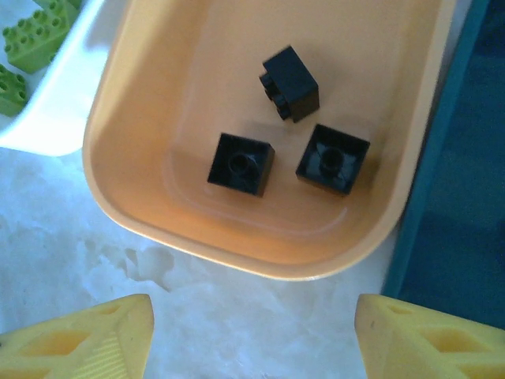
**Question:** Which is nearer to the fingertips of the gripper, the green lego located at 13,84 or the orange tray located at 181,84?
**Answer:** orange tray

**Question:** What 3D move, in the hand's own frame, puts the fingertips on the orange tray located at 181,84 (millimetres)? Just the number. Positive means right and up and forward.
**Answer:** -51, 46, 164

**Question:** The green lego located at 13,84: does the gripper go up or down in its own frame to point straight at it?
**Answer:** up

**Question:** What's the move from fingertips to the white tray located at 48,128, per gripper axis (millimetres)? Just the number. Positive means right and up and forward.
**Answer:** -133, 23, 131

